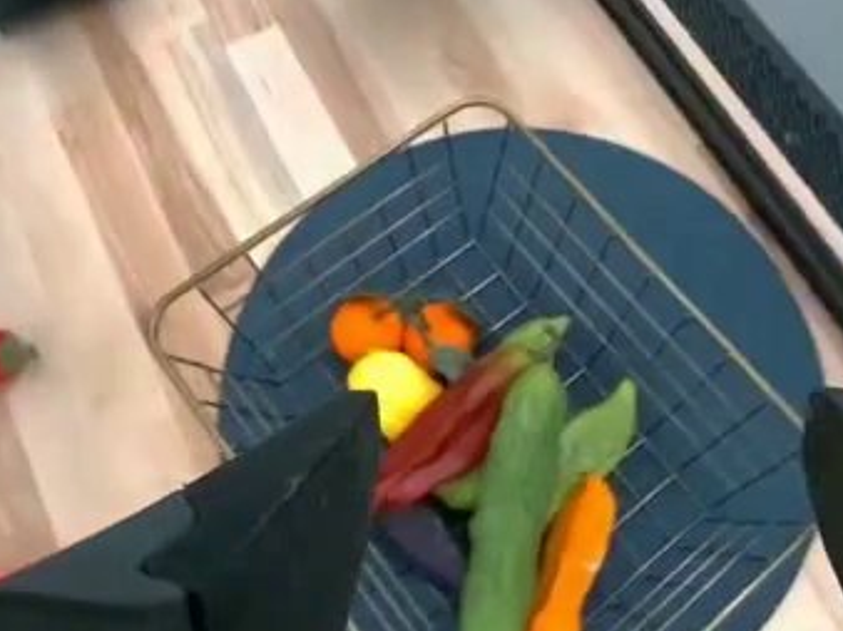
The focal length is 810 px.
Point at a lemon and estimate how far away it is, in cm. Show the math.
Location: (404, 396)
Edges: (359, 358), (416, 414)
Size in pixels = sqrt((416 - 359)**2 + (414 - 358)**2) = 80 px
Physical size ~ 4.7 cm
Depth = focal length * physical size / size in pixels = 810 * 4.7 / 80 = 47.6 cm
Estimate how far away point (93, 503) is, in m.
0.480
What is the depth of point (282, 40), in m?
0.607
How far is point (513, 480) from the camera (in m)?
0.422
